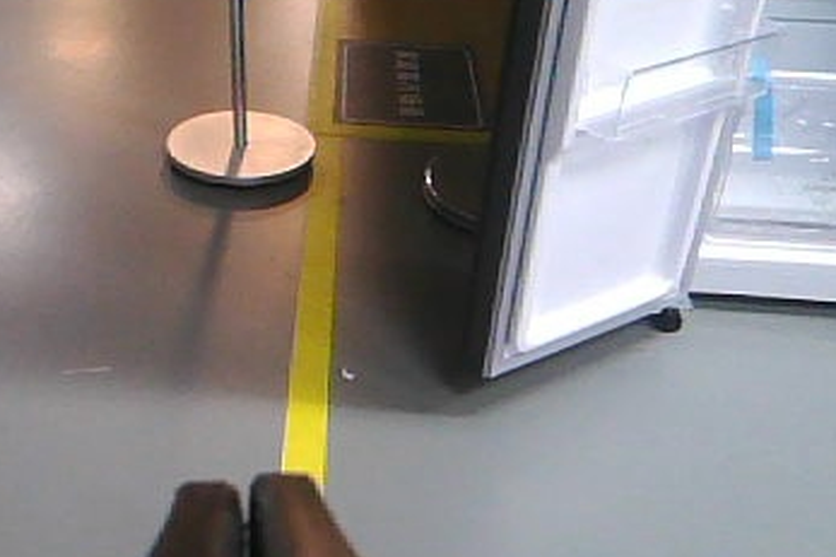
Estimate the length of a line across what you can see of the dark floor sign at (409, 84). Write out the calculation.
Actual size ~ 27.6 cm
Opposite edges: (341, 81), (475, 88)
Apparent size = sqrt((475 - 341)**2 + (88 - 81)**2) = 134 px
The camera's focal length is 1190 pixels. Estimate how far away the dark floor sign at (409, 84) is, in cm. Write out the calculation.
Distance = focal length * actual size / apparent size = 1190 * 27.6 / 134 = 245.1 cm
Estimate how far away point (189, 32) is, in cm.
270.2
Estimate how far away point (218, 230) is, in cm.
194.5
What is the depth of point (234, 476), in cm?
144.0
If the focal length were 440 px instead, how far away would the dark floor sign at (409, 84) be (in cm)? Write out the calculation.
Distance = focal length * actual size / apparent size = 440 * 27.6 / 134 = 90.6 cm
